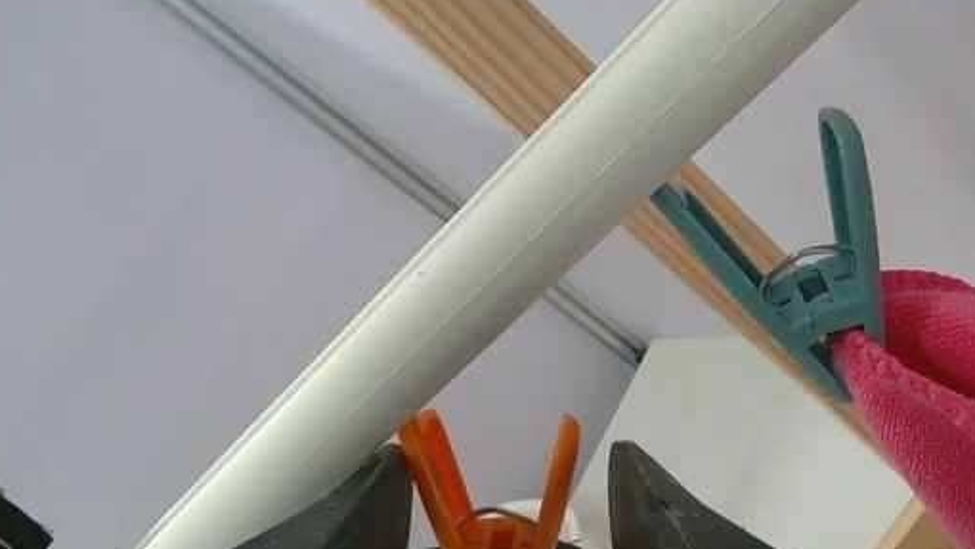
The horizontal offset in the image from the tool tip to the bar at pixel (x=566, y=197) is 1 cm to the right.
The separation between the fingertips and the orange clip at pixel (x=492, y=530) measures 2 cm.
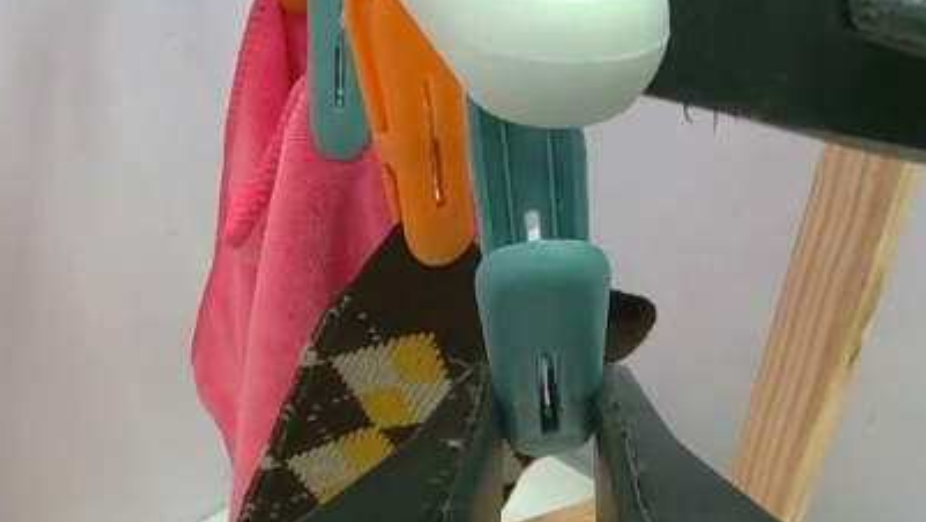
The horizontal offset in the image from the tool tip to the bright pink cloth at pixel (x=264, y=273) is 7 cm to the left.
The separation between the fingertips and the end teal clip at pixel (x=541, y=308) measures 3 cm.
